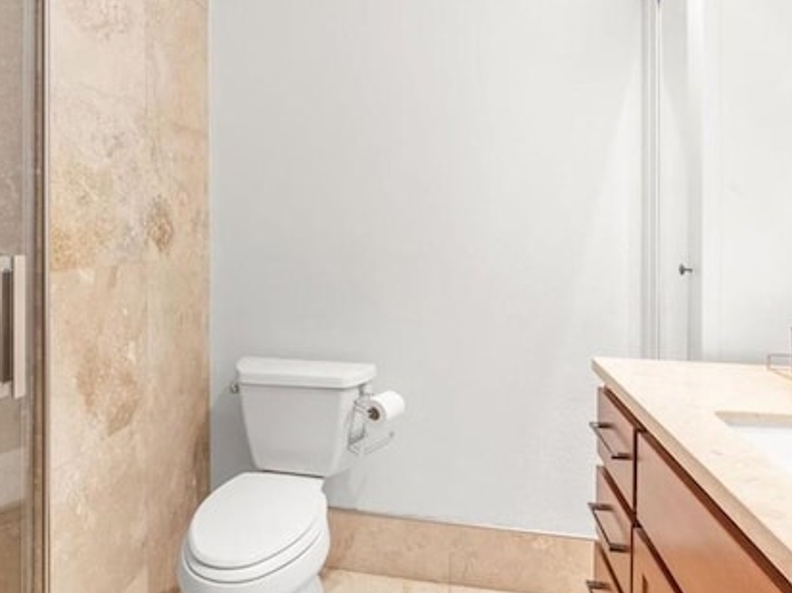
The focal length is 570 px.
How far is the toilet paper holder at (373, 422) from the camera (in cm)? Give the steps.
Edges: (367, 393), (367, 454)
True size ~ 19.6 cm
Apparent size = 454 - 393 = 61 px
Depth = focal length * true size / apparent size = 570 * 19.6 / 61 = 183.1 cm
